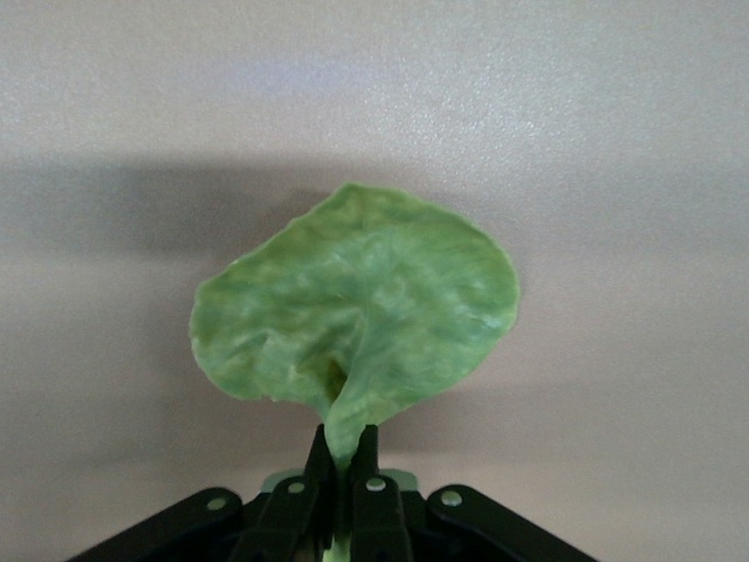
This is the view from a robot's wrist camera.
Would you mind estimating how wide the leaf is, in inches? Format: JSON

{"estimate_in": 3.5}

